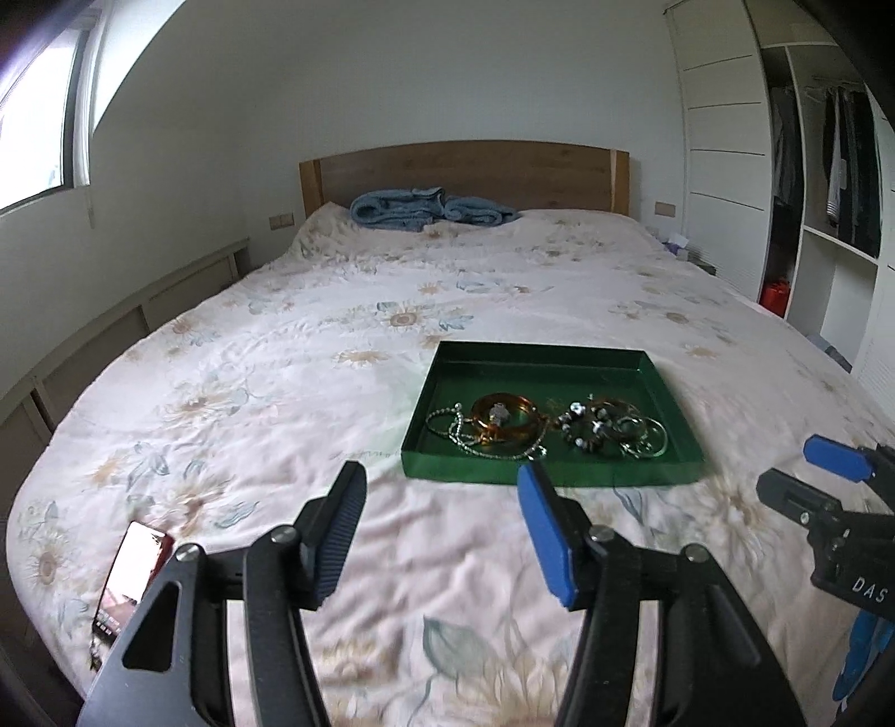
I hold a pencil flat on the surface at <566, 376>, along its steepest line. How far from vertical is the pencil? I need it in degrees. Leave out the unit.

87

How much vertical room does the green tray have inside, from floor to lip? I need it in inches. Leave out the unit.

1.0

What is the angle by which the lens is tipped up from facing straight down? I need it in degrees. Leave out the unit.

60

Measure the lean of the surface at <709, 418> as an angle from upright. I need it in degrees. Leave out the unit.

90

